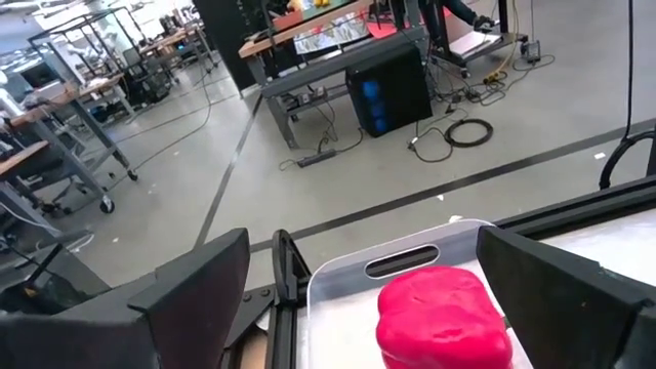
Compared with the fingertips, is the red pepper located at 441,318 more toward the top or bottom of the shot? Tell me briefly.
The red pepper located at 441,318 is nearer the bottom of the shot than the fingertips.

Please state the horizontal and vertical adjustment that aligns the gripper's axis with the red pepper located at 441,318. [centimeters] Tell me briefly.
Correction is 5.4 cm right and 8.1 cm down.

